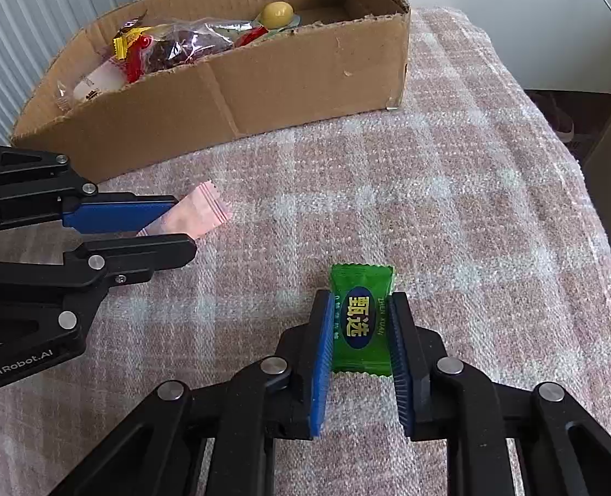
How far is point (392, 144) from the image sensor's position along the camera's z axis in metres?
0.17

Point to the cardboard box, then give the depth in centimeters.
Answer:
(257,101), 16.0 centimeters

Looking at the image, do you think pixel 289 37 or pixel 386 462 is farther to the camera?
pixel 289 37

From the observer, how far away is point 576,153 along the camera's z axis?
48.9 cm

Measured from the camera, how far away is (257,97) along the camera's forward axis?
157 mm

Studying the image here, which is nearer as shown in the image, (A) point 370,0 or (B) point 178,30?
(B) point 178,30

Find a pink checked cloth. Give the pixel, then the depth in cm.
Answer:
[453, 210], 14.6 cm

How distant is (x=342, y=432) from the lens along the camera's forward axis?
11.4cm

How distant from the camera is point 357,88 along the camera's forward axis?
0.535 feet

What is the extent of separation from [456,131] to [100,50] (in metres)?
0.32

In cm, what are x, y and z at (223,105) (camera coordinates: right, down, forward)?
(-4.4, -7.1, 15.7)

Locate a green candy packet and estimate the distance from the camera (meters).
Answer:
(361, 316), 0.119 meters

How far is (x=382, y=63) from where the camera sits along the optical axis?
0.15 meters

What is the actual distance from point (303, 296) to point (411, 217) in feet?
0.20

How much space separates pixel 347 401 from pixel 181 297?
8.7 cm

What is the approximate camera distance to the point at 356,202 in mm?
158

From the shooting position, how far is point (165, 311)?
0.487 ft

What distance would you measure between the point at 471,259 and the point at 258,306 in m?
0.09

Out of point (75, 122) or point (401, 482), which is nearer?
point (401, 482)

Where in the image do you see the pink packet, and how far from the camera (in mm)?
[197,216], 156 mm

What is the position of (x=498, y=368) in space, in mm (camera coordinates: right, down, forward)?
(74, 50, 111)
